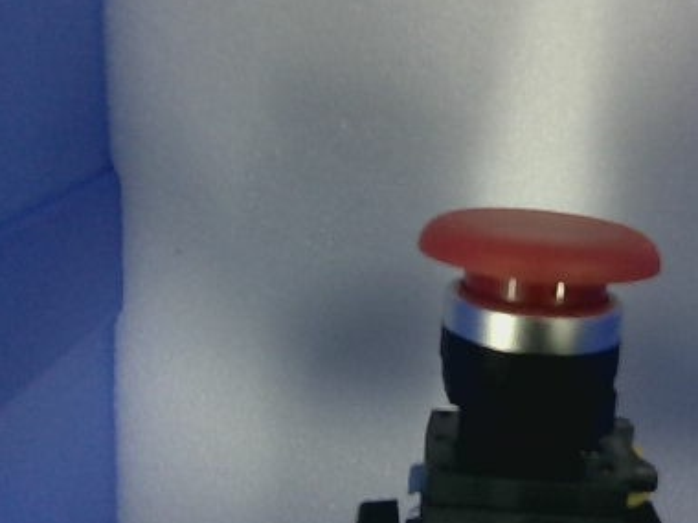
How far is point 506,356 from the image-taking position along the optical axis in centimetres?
13.7

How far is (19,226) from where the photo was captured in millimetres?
156

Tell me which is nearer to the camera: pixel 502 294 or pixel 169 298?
pixel 502 294

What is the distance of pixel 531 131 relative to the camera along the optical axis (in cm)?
17.8

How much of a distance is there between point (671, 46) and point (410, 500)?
4.71 inches

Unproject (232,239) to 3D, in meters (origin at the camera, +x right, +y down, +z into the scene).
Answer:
(-0.026, -0.005, 0.195)

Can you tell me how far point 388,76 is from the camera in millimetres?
179

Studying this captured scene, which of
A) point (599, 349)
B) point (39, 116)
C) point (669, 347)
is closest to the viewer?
point (599, 349)

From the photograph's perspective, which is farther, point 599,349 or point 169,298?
point 169,298

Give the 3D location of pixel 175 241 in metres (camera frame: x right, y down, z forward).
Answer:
(-0.038, -0.005, 0.196)

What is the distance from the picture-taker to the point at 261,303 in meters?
0.199

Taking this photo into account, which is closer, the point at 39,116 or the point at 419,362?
the point at 39,116

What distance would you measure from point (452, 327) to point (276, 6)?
0.080 m

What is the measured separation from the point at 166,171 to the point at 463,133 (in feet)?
0.215

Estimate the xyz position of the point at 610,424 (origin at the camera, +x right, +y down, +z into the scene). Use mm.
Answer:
(44, 28, 142)

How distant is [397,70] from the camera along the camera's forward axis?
0.586 feet

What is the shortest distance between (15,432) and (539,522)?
0.096 m

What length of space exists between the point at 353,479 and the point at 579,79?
10.9cm

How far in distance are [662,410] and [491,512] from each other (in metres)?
0.080

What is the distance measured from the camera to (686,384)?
0.191 metres

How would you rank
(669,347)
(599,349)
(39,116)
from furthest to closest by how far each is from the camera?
(669,347) → (39,116) → (599,349)

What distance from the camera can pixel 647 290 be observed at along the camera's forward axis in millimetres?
185

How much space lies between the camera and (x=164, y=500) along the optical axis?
217 millimetres
